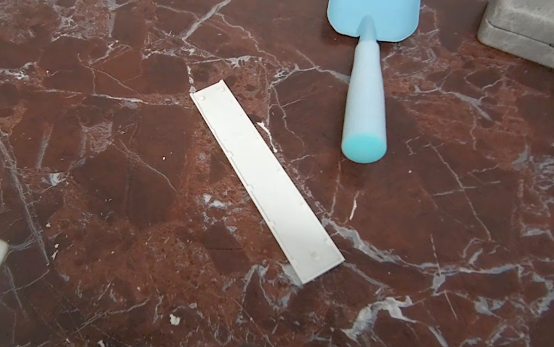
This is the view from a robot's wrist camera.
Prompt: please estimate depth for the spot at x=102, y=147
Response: 251 millimeters

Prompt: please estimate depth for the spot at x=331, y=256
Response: 238 millimeters

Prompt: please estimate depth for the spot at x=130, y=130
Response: 261 millimeters

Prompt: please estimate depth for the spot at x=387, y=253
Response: 247 millimeters

